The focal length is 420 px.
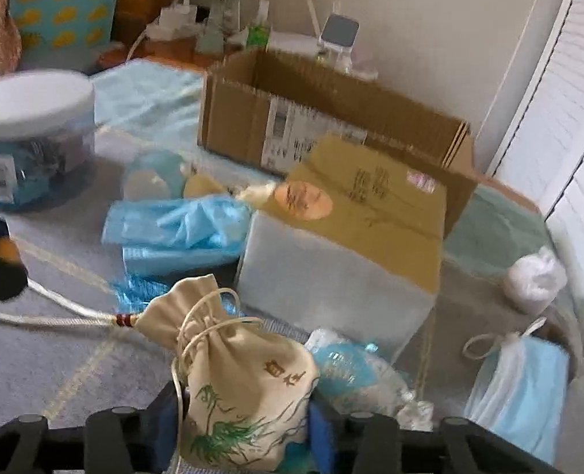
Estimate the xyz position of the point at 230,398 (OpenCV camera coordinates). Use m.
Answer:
(-0.018, 0.049, 0.123)

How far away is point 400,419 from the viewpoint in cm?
17.0

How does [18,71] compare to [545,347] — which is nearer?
[545,347]

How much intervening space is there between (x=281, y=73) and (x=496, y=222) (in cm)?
26.5

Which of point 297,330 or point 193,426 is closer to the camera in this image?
point 193,426

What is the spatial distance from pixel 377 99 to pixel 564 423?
1.101ft

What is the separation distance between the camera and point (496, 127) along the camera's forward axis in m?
0.928

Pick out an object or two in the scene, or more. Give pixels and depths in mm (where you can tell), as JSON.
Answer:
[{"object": "cream drawstring pouch", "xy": [248, 401], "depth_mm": 123}, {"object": "white cord", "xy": [58, 320]}, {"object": "orange bead", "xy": [3, 249]}]

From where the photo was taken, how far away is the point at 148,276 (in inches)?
8.81

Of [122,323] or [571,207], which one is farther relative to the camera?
[571,207]

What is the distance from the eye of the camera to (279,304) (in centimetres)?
22.4

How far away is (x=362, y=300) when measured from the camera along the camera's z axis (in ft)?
0.671

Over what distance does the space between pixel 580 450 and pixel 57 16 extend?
103.9 cm

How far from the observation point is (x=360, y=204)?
227 mm

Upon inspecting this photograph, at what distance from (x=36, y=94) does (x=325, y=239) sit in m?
0.215

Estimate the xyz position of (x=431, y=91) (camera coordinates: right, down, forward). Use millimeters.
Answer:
(339, -358, 961)

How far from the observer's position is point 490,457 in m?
0.073

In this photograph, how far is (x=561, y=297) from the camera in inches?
13.08
